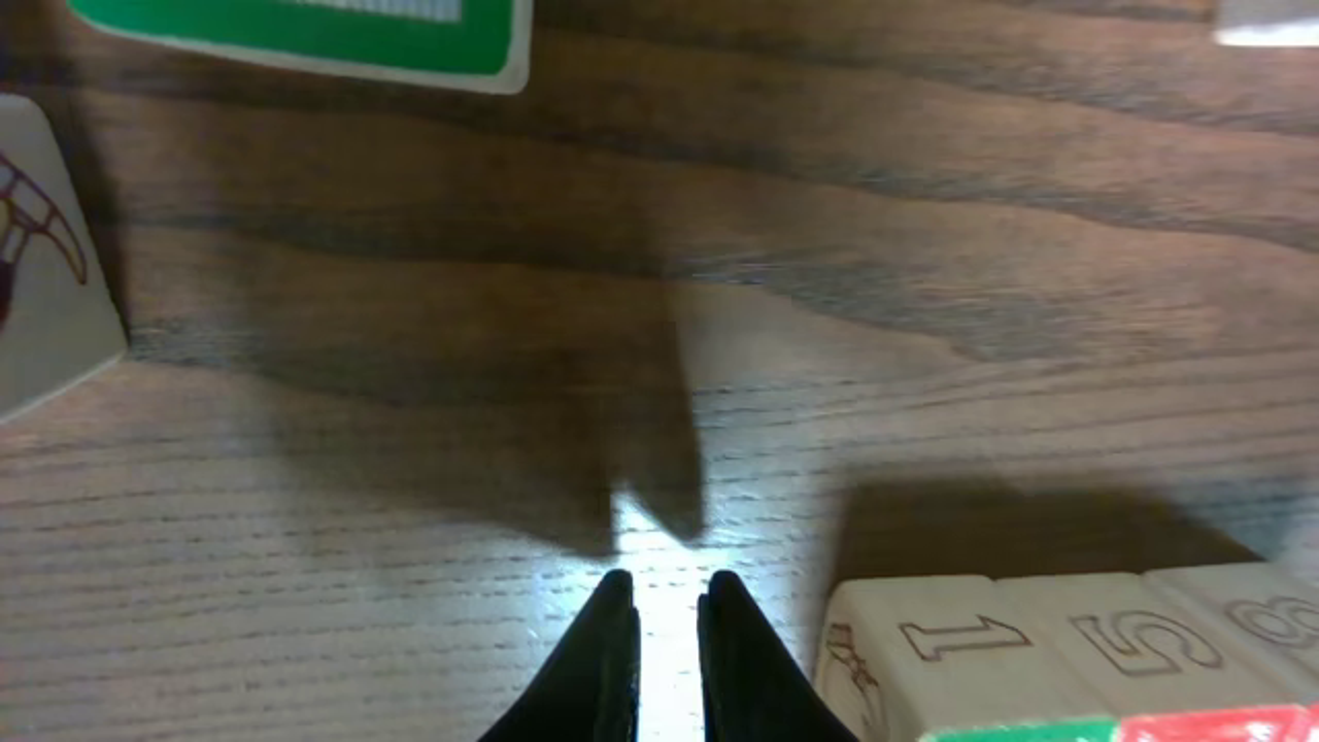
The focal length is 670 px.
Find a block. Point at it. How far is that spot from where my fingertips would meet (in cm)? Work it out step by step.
Where the fingertips would meet: pixel (657, 608), depth ≈ 9.5 cm
Block: pixel (936, 672), depth ≈ 9.3 cm
Forward = object depth - fingertip depth = 9.3 - 9.5 = -0.2 cm
Right of the fingertips ≈ 3.9 cm
Down from the fingertips ≈ 0.8 cm
Straight-line distance = sqrt(forward^2 + right^2 + down^2) = sqrt((-0.2)^2 + 3.9^2 + 0.8^2) = 4.0 cm
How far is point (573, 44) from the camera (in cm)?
7.8
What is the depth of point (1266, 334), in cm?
10.8
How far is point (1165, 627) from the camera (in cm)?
10.6
